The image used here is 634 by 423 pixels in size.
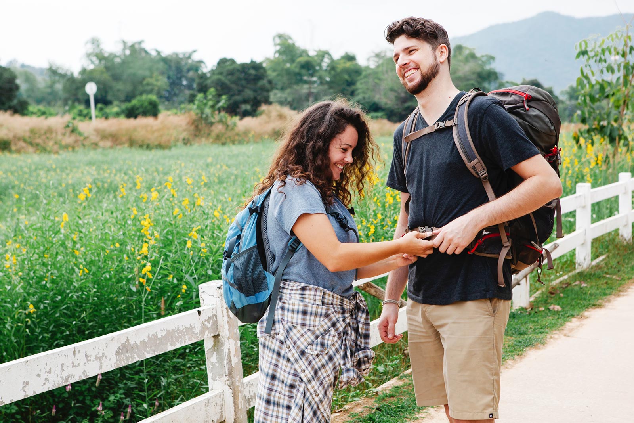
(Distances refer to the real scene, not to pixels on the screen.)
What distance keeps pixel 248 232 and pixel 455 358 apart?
923 mm

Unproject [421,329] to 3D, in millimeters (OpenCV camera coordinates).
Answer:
(436, 491, 2441)

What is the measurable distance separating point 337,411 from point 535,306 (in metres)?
2.87

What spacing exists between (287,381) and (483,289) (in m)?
0.80

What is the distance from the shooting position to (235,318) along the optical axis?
3.03 metres

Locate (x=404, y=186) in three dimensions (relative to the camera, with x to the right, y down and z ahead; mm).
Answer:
(389, -109, 2602)

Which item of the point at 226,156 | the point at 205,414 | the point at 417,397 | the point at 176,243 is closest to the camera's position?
the point at 417,397

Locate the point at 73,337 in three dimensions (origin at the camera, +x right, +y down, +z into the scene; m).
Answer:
(-1.61, 0.84, 3.87)

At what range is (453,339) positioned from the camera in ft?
7.38

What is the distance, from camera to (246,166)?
14.3 m

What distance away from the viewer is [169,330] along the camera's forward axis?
2803mm

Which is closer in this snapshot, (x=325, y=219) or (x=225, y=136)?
(x=325, y=219)

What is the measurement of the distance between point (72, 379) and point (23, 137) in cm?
2808

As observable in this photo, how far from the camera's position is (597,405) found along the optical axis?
369 cm

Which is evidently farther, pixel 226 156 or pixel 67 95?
pixel 67 95

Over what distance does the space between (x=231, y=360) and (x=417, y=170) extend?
1.45 m

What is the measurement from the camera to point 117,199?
26.9 ft

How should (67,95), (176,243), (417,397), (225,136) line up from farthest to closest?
(67,95) → (225,136) → (176,243) → (417,397)

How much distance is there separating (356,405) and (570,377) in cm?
158

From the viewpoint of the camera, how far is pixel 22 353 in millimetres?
3633

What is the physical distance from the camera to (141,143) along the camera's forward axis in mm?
29281

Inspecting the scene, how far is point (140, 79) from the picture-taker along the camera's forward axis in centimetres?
6444

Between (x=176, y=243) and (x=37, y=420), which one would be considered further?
(x=176, y=243)
